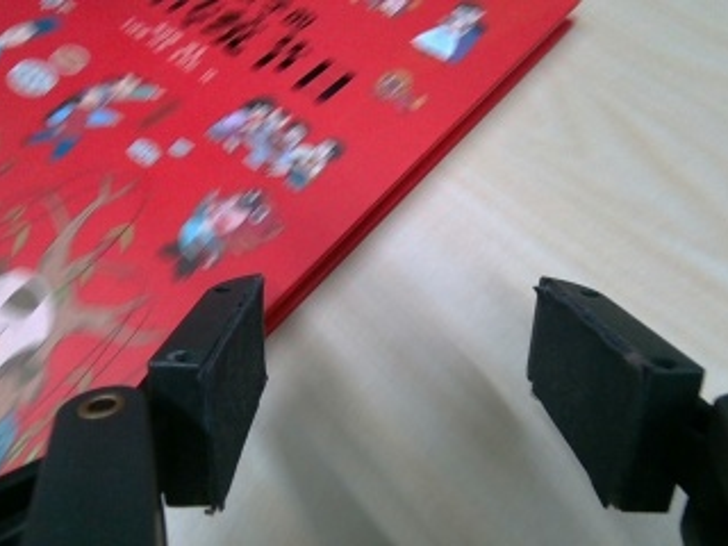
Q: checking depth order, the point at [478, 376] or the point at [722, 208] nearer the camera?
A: The point at [478, 376]
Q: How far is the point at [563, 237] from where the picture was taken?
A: 13.7 centimetres
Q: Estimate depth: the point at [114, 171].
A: 13.2 centimetres
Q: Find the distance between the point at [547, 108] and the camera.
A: 16.0 centimetres
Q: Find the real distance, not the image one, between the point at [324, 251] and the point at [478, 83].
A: 7.4 centimetres
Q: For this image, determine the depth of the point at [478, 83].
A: 15.0 centimetres
